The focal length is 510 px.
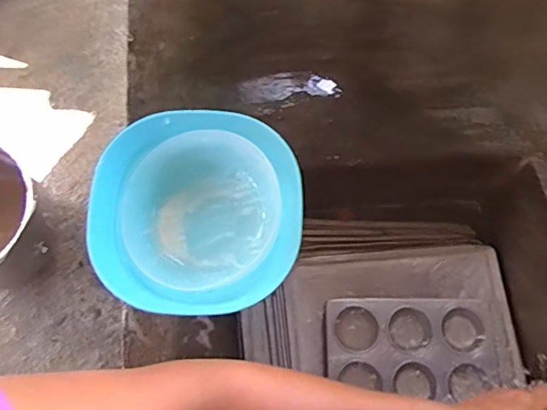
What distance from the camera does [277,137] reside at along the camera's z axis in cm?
58.1

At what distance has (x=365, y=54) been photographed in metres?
0.728

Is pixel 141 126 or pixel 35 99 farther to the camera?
pixel 35 99

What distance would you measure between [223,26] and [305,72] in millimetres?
131

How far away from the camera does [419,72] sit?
28.38 inches

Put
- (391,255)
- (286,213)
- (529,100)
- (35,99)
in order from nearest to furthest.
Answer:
1. (286,213)
2. (529,100)
3. (391,255)
4. (35,99)

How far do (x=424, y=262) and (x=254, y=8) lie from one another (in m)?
0.451

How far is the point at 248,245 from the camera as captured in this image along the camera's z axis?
1.971 feet

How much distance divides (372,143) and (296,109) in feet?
0.378

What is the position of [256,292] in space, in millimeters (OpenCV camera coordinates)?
(-18, 93, 539)

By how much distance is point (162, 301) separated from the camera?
54.9 cm

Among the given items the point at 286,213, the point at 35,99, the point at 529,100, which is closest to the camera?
the point at 286,213

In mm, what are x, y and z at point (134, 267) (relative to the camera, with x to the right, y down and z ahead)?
(-156, 70, 571)

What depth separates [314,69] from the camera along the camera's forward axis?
0.715 meters

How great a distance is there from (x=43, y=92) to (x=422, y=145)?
118.1cm

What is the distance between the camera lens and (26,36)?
4.951 feet

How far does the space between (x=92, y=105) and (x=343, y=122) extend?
965 millimetres

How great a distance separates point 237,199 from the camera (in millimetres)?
618

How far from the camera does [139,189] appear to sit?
1.970ft

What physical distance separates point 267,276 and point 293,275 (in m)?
0.222

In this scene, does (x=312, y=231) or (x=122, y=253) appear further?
(x=312, y=231)

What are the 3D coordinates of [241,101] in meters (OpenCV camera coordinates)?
(-0.044, -0.142, 0.696)

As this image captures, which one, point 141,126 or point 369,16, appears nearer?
point 141,126
